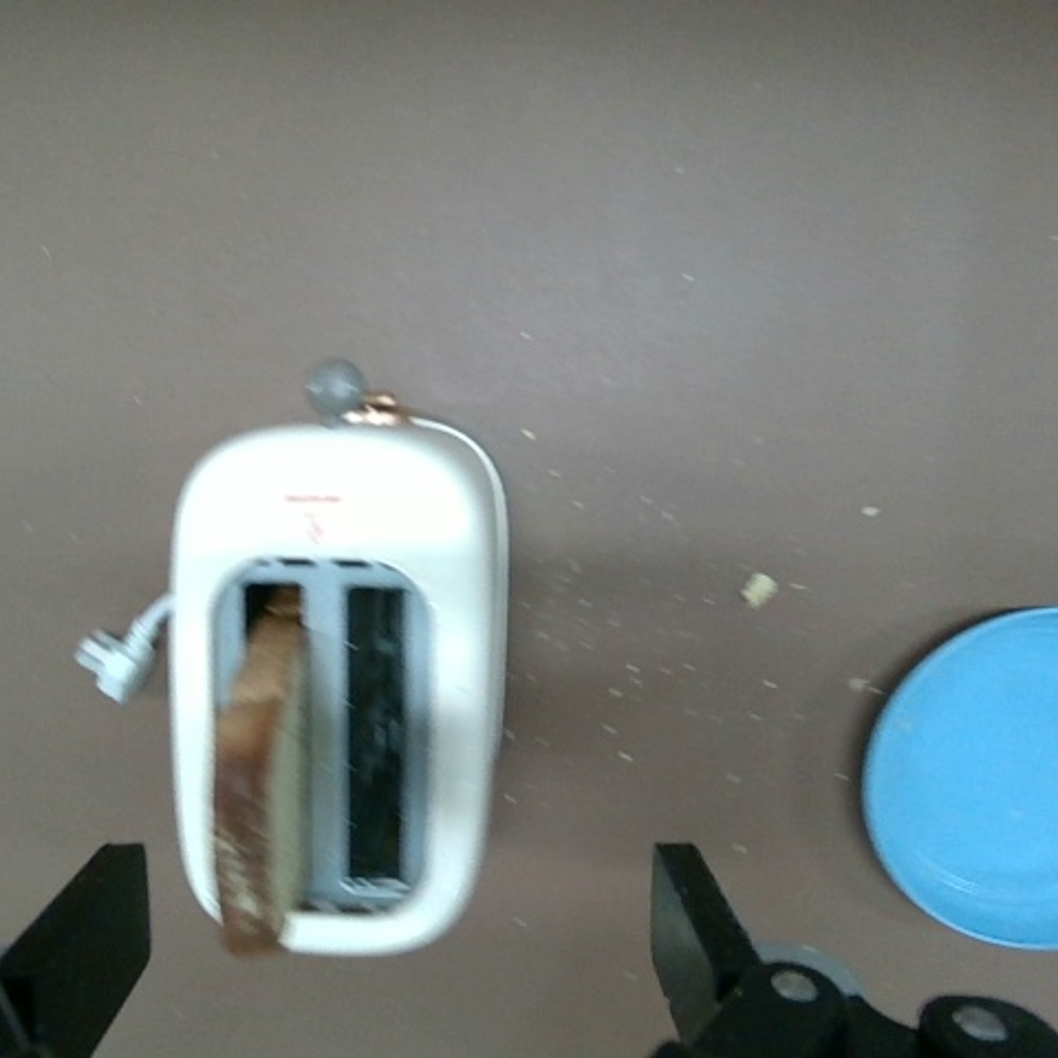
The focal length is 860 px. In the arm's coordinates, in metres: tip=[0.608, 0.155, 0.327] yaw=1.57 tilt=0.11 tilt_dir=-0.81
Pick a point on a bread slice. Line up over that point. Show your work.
Bread slice: pixel (261, 728)
Where the gripper would land: (466, 622)
Offset right in the picture ≈ -0.064 m
Offset up in the picture ≈ -0.019 m
Picture right, in the arm's axes = (cos(yaw), sin(yaw)) = (cos(1.57), sin(1.57)) = (0.001, 1.000)
Picture up, in the arm's axes = (-sin(yaw), cos(yaw)) = (-1.000, 0.001)
Move = offset right × picture right + offset up × picture up = -0.064 × (0.001, 1.000) + (-0.019) × (-1.000, 0.001) = (0.019, -0.064) m
Target = tip + move = (0.608, 0.155) + (0.019, -0.064) = (0.627, 0.091) m
Distance to move = √(0.019² + (-0.064)²) = 0.067 m
Lined up before the move (within 0.02 m)? 0.067 ≥ 0.02, so no
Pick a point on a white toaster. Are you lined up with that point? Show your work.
White toaster: pixel (369, 508)
Where the gripper would land: (466, 622)
Offset right in the picture ≈ -0.036 m
Offset up in the picture ≈ 0.047 m
Picture right, in the arm's axes = (cos(yaw), sin(yaw)) = (cos(1.57), sin(1.57)) = (0.001, 1.000)
Picture up, in the arm's axes = (-sin(yaw), cos(yaw)) = (-1.000, 0.001)
Move = offset right × picture right + offset up × picture up = -0.036 × (0.001, 1.000) + 0.047 × (-1.000, 0.001) = (-0.047, -0.036) m
Target = tip + move = (0.608, 0.155) + (-0.047, -0.036) = (0.561, 0.119) m
Distance to move = √((-0.047)² + (-0.036)²) = 0.059 m
Lined up (within 0.02 m)? 0.059 ≥ 0.02, so no
